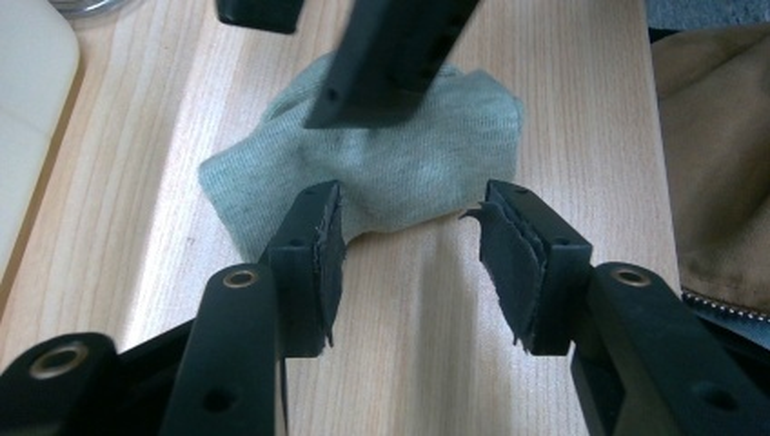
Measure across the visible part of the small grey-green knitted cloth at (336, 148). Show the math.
Physical size: about 8.3 cm
Edge pixels: (201, 177), (522, 109)
Apparent size = sqrt((522 - 201)^2 + (177 - 109)^2) = 328 px
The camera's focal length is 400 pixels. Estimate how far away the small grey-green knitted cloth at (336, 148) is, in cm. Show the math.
Distance from the camera = focal length * physical size / apparent size = 400 * 8.3 / 328 = 10.1 cm
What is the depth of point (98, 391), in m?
0.051
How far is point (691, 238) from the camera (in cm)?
21.1
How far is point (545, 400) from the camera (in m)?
0.116
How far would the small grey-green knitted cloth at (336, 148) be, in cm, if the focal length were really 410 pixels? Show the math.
Distance from the camera = focal length * physical size / apparent size = 410 * 8.3 / 328 = 10.4 cm
